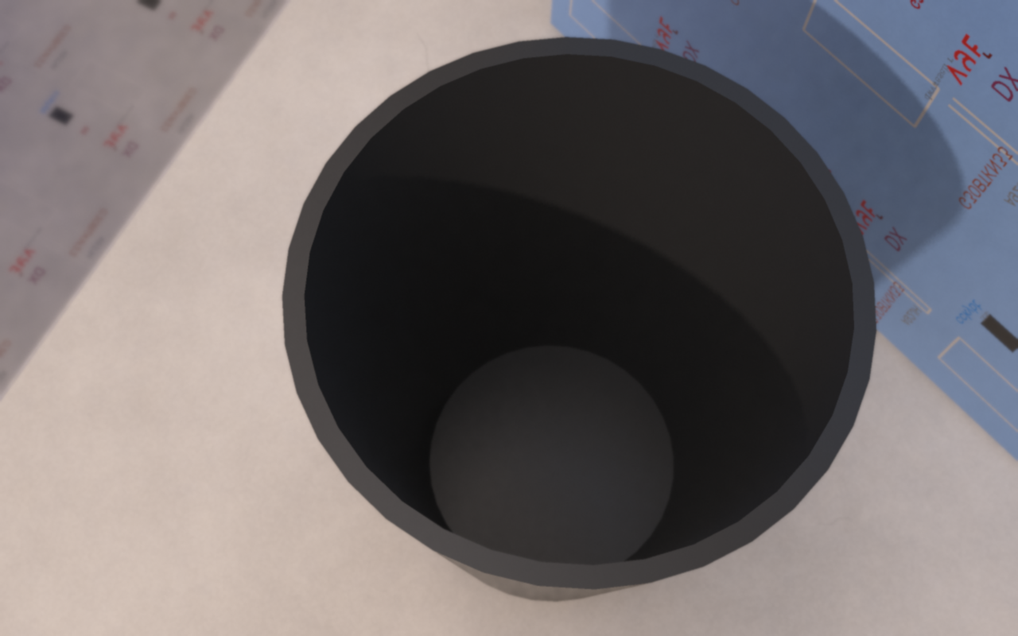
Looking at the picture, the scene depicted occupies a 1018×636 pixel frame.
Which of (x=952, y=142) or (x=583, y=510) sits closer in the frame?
(x=952, y=142)

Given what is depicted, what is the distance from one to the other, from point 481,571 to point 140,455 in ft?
0.42

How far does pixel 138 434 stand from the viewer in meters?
0.26

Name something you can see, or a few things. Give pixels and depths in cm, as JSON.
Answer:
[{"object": "cup", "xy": [578, 315], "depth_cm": 25.0}]

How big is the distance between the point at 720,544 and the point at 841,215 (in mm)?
50

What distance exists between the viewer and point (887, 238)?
0.24 m

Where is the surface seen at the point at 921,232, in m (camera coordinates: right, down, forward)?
(0.077, -0.016, 0.231)

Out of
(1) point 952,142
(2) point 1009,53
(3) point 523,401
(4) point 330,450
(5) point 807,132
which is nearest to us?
(4) point 330,450

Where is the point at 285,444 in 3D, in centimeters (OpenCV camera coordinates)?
(-4.7, 2.7, 25.9)

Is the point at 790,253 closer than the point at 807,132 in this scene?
Yes

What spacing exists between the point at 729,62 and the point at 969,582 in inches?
4.55

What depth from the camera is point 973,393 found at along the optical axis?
25.4cm

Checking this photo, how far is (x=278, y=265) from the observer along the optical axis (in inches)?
10.78

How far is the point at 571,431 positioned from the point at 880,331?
0.236 feet

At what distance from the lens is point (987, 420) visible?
257 millimetres

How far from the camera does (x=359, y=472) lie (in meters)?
0.16

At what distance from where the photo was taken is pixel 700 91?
180mm

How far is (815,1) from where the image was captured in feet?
0.69
